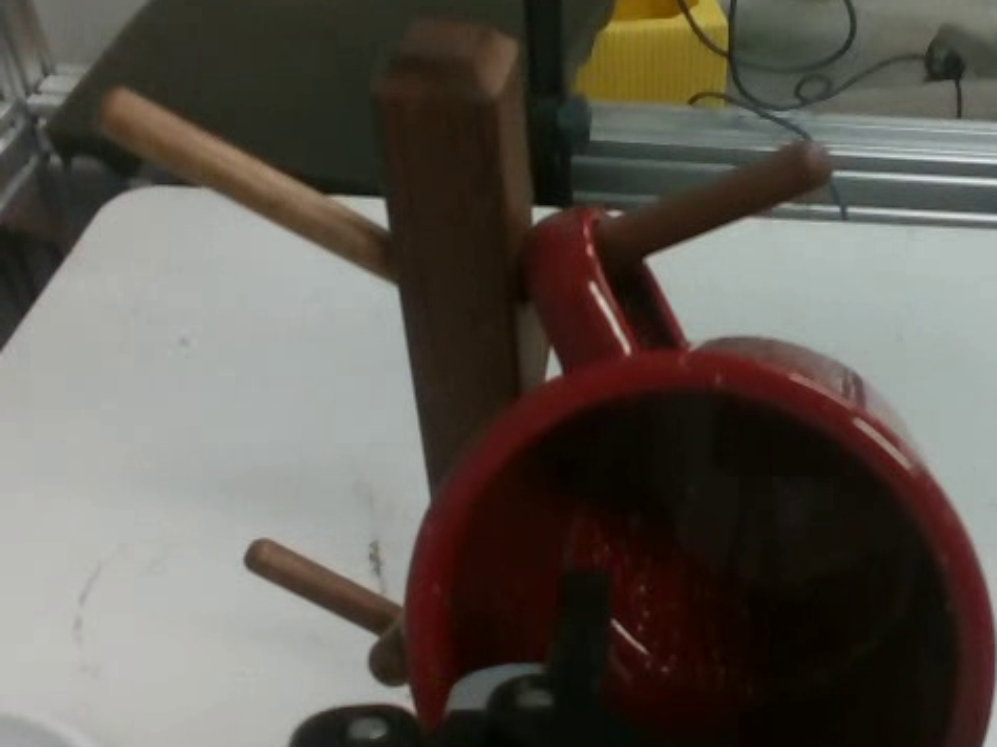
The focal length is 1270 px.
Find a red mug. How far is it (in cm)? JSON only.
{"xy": [804, 622], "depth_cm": 25.9}
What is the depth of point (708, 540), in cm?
26.5
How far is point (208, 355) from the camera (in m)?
0.64
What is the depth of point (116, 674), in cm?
49.8
